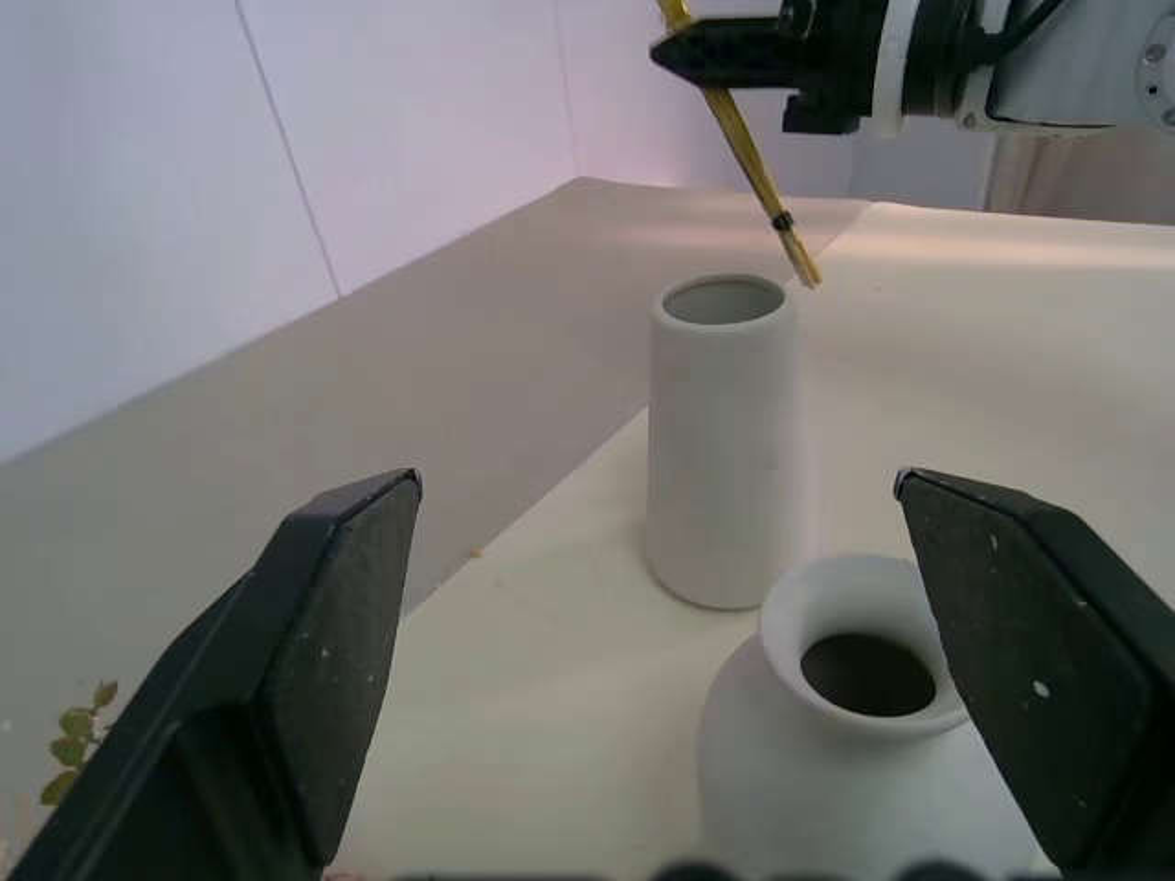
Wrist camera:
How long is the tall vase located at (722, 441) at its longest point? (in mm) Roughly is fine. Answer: 145 mm
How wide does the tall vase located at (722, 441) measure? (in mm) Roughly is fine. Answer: 60 mm
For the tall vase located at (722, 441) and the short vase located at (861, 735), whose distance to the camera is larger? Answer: the tall vase
